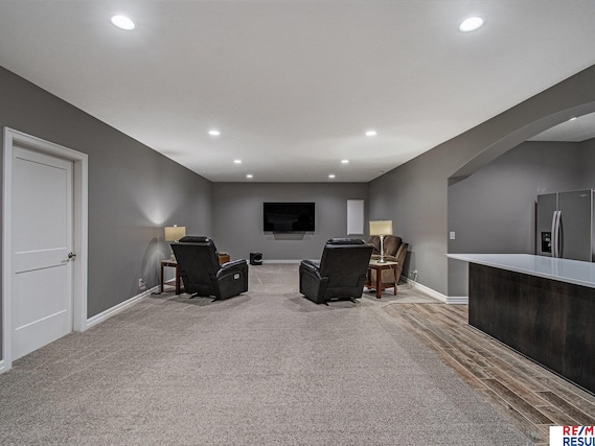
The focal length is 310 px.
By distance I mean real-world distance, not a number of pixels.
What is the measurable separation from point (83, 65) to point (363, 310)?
4.38 m

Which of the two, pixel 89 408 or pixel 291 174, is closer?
pixel 89 408

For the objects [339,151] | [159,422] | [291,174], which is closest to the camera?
[159,422]

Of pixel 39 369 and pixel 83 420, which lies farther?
pixel 39 369

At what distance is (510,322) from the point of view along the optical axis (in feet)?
10.8

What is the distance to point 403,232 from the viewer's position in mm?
6978

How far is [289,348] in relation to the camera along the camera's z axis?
3198 millimetres

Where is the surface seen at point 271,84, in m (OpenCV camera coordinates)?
(-0.25, -1.34, 2.96)

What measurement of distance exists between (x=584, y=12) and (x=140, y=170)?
533 cm

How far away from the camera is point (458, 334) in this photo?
3.68m

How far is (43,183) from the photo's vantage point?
3.15 m

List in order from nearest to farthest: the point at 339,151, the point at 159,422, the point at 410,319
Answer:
1. the point at 159,422
2. the point at 410,319
3. the point at 339,151

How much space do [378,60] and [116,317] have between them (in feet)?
14.4

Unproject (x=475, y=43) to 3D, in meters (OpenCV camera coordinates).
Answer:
(1.32, -1.33, 2.31)

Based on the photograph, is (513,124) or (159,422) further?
(513,124)

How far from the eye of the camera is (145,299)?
16.7 ft

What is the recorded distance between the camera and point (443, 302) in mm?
5146

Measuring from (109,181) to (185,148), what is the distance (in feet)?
5.32

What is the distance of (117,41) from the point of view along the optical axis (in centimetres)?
225

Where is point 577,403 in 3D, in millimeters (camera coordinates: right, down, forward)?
(2041, 1319, 2287)

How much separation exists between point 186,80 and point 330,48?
1.40m

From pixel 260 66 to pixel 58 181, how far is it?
2.60 meters

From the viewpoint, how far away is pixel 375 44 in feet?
7.60
